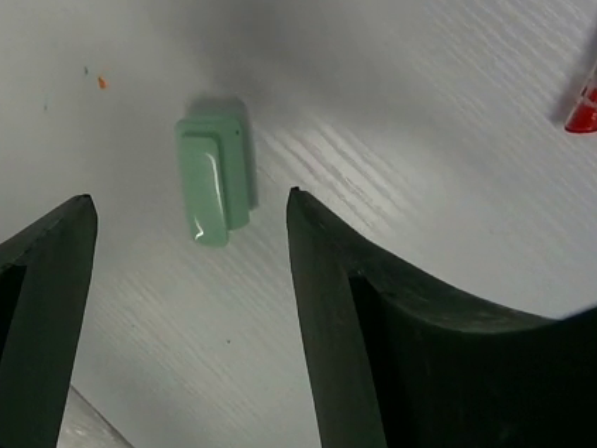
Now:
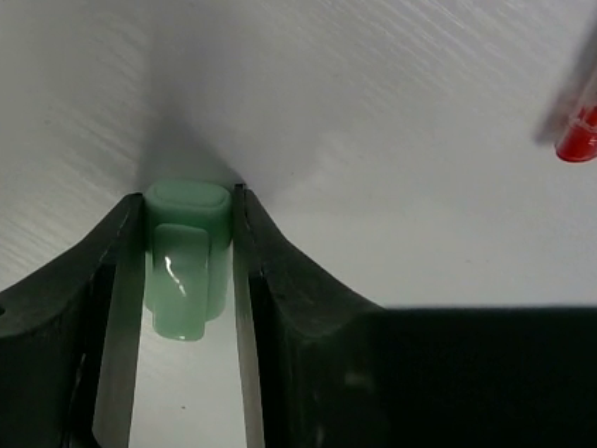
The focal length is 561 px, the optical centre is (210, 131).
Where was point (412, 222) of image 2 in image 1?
[442, 182]
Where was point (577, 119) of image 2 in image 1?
[582, 96]
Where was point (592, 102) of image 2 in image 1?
[594, 82]
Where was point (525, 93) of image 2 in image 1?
[542, 74]
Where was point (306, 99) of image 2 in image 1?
[361, 59]
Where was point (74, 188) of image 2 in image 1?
[178, 114]
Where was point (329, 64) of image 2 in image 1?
[381, 32]
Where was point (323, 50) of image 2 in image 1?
[377, 20]
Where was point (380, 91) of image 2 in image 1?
[420, 58]
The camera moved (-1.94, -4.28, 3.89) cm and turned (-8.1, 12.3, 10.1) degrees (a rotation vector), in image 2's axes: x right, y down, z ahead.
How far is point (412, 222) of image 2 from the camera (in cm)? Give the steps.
Match in image 1: (442, 182)
Lens distortion: small
Corrected for the turn = (442, 182) rotated by (8.1, -12.3, -10.1) degrees = (309, 73)
Parallax in y = 73 - 222 = -149 px
Pixels from centre = 73 - 131 = -58 px
Depth = (focal length * move down - pixels from centre * move ahead) / parallax = (561 * (-4.28) - (-58) * 3.89) / (-149) = (-2401.08 - (-225.62)) / (-149) = -2175.46 / (-149) = 14.6 cm
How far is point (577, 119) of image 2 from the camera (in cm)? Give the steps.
Match in image 1: (582, 96)
Lens distortion: too large to triangulate
Depth by eye ~ 12.3 cm
